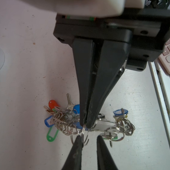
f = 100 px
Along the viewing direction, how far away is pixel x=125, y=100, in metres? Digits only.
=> 0.261
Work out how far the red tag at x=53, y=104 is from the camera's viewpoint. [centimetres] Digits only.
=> 27.8
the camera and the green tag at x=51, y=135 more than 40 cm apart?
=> No.
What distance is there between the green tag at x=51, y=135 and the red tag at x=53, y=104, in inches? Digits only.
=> 2.8
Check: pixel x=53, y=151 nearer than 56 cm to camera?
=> Yes.
